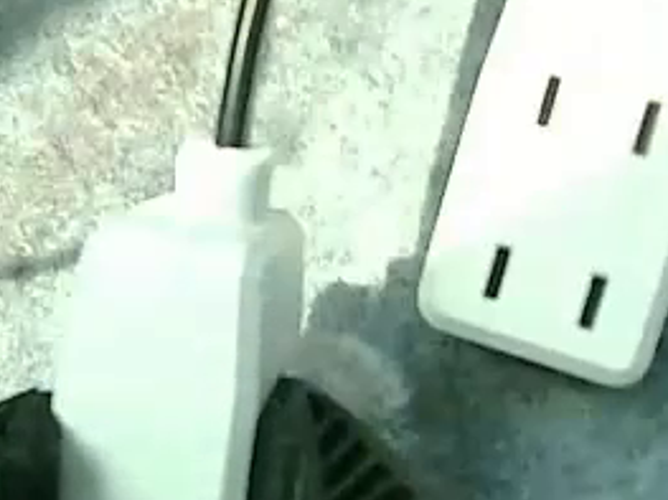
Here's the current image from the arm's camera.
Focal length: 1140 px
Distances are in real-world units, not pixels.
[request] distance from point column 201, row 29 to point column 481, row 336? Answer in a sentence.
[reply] The segment joining point column 201, row 29 and point column 481, row 336 has a length of 6.5 cm.
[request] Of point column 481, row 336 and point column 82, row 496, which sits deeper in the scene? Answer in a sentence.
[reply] Looking at point column 481, row 336 and point column 82, row 496, the one further back is point column 481, row 336.
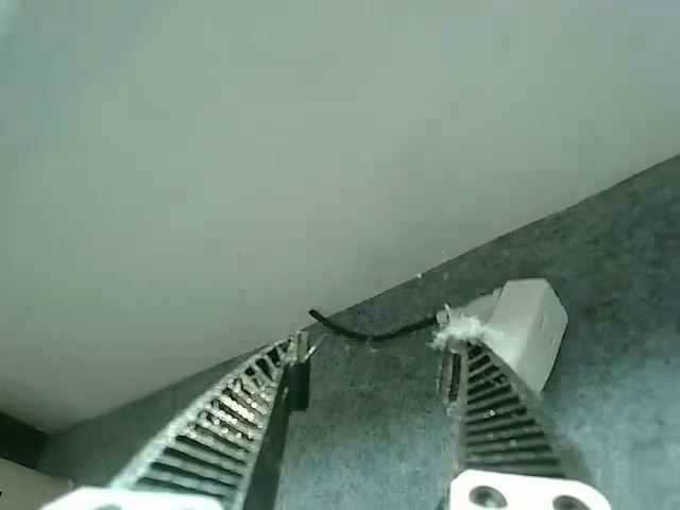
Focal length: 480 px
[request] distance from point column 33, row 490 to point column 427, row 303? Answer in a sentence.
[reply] The segment joining point column 33, row 490 and point column 427, row 303 has a length of 39.6 cm.
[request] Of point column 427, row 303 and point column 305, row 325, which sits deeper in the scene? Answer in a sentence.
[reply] Looking at point column 427, row 303 and point column 305, row 325, the one further back is point column 305, row 325.
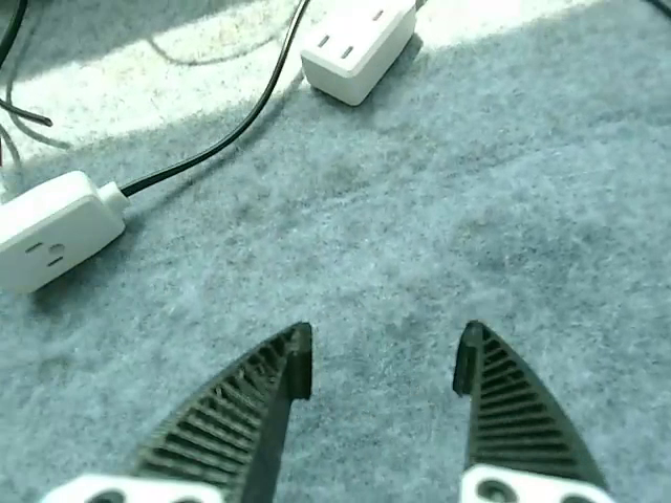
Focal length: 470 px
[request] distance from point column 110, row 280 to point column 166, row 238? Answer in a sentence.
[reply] The segment joining point column 110, row 280 and point column 166, row 238 has a length of 2.7 cm.
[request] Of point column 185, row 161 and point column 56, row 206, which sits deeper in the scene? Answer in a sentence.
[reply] Looking at point column 185, row 161 and point column 56, row 206, the one further back is point column 185, row 161.
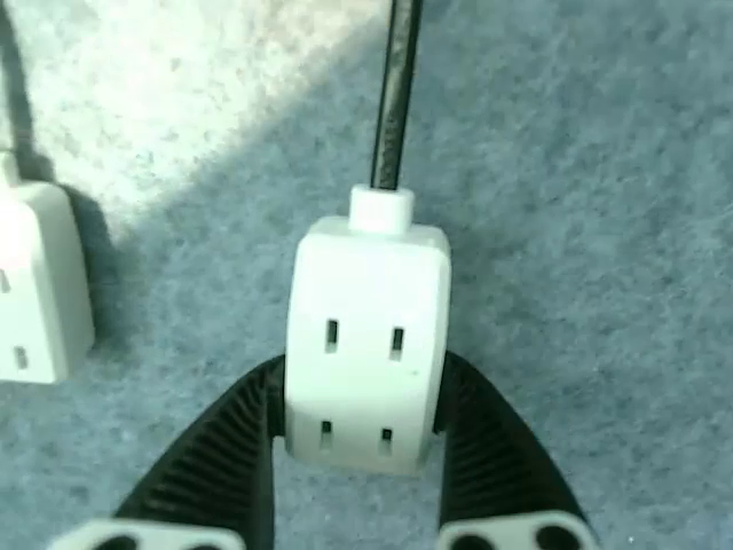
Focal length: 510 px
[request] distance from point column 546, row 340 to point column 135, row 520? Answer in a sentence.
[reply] The segment joining point column 546, row 340 and point column 135, row 520 has a length of 10.9 cm.
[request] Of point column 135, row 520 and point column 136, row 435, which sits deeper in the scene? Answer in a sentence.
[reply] Looking at point column 135, row 520 and point column 136, row 435, the one further back is point column 136, row 435.
